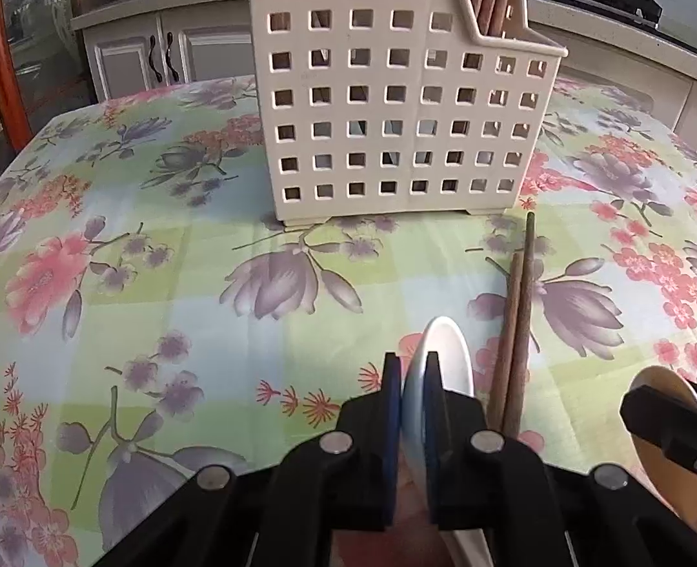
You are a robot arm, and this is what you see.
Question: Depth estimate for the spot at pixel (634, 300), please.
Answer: About 18cm

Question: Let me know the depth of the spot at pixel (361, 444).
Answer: About 8cm

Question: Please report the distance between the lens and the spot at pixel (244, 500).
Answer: About 7cm

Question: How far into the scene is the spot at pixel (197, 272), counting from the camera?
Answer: About 20cm

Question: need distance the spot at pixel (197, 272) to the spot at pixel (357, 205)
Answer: About 9cm

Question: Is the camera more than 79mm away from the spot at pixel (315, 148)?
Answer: Yes

